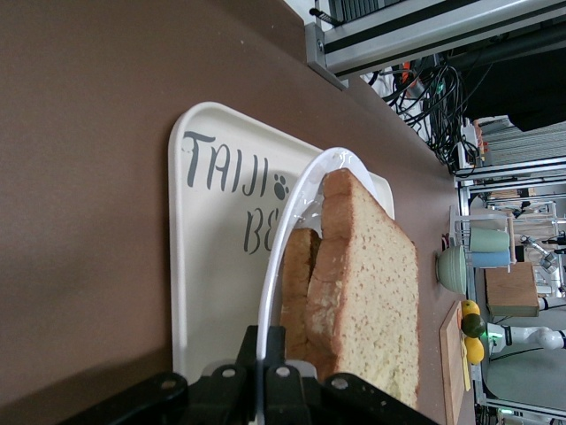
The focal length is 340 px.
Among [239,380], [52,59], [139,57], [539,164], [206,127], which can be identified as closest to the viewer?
[239,380]

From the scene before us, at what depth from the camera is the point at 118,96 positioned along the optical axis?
0.157 meters

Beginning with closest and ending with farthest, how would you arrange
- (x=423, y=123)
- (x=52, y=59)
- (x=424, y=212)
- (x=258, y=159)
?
1. (x=52, y=59)
2. (x=258, y=159)
3. (x=424, y=212)
4. (x=423, y=123)

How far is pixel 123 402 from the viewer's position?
3.96 inches

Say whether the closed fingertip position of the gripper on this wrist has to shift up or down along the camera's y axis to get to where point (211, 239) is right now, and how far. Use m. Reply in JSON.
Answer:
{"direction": "up", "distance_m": 0.049}

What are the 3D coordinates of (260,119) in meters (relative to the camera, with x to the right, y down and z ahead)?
(-0.019, -0.071, 0.253)

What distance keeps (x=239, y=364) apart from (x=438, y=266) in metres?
0.811

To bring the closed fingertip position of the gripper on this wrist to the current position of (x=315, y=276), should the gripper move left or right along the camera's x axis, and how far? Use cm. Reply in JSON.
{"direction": "right", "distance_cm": 2.6}

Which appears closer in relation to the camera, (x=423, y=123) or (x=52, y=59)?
(x=52, y=59)

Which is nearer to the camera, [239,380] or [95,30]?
[239,380]

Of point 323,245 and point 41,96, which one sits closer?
point 41,96

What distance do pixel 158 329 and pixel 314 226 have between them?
102mm

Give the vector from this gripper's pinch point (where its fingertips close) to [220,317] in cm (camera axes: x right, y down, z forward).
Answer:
(-2.7, -0.4, 3.3)

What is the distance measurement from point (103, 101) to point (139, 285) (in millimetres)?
84

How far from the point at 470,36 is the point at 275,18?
0.163 metres

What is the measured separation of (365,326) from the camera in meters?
0.175

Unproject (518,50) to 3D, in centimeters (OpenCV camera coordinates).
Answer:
(55.8, -39.9, 81.4)

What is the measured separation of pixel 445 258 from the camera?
82.5cm

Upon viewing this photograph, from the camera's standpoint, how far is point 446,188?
111.7 centimetres

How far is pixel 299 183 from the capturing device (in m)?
0.164

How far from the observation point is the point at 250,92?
0.244 meters

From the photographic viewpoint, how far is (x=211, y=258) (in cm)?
19.5

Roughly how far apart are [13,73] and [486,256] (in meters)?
1.206

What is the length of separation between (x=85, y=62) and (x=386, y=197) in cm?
40.7

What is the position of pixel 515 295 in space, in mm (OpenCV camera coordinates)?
(1758, 604, 2601)

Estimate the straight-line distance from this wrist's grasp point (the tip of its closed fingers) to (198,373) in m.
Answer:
0.044

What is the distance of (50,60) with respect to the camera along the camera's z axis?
13.3cm
